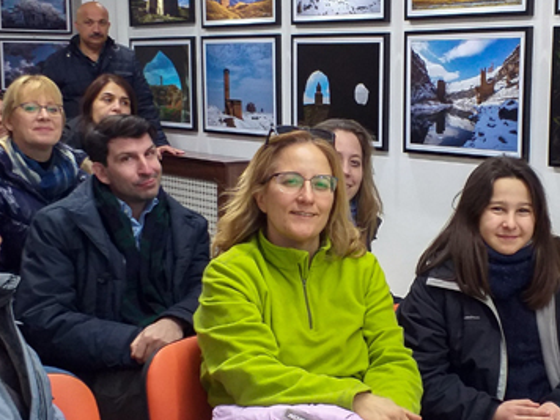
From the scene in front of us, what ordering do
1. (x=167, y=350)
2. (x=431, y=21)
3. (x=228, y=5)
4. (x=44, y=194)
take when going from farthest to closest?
(x=228, y=5)
(x=431, y=21)
(x=44, y=194)
(x=167, y=350)

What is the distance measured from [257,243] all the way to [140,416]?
0.61m

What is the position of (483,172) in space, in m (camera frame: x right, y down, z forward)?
(0.56, -0.10, 2.64)

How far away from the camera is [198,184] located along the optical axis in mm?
5598

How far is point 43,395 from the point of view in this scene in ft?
6.48

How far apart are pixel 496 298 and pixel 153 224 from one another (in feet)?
3.53

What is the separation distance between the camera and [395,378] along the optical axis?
7.66 ft

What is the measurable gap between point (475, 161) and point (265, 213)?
2.10 meters

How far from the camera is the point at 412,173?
15.3 feet

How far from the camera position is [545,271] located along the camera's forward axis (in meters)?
2.52

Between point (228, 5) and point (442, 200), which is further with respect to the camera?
point (228, 5)

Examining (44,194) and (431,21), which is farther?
(431,21)

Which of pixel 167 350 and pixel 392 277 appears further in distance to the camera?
pixel 392 277

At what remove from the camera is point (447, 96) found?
4381mm

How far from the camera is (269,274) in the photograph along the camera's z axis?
2330mm

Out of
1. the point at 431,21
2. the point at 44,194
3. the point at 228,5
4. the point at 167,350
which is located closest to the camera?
the point at 167,350

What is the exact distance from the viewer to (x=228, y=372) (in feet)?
7.10

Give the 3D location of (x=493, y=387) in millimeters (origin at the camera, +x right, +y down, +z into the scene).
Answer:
(549, 458, 2488)

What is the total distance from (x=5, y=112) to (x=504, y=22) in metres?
2.05

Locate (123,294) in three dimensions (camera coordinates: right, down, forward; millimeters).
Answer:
(-459, 251, 2953)

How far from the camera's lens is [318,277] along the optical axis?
7.76 feet

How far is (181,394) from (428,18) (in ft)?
8.74

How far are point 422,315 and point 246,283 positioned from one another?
54 centimetres
